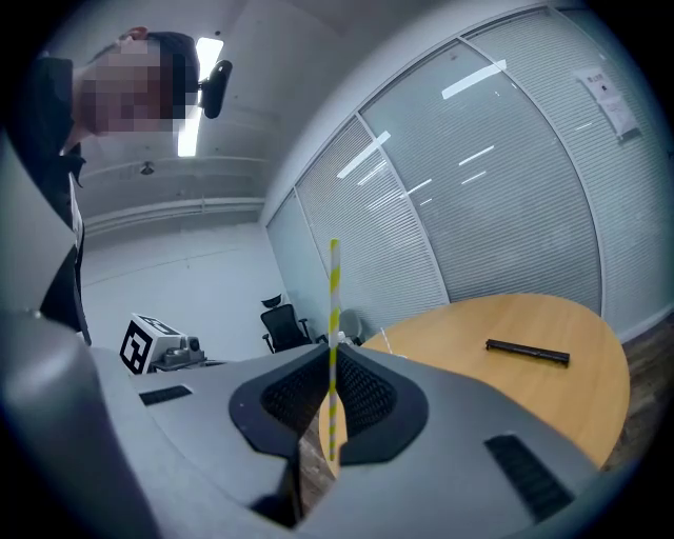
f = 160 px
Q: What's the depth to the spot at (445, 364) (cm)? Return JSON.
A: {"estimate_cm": 40.8}
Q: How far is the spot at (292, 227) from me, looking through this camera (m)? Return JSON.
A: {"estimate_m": 2.052}
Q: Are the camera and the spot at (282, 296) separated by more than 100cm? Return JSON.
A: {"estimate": true}
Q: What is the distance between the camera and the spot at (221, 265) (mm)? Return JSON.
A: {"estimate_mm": 2127}
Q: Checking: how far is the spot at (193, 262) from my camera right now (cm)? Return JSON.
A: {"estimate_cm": 187.8}
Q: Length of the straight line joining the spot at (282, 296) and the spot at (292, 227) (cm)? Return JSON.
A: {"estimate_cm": 118.4}
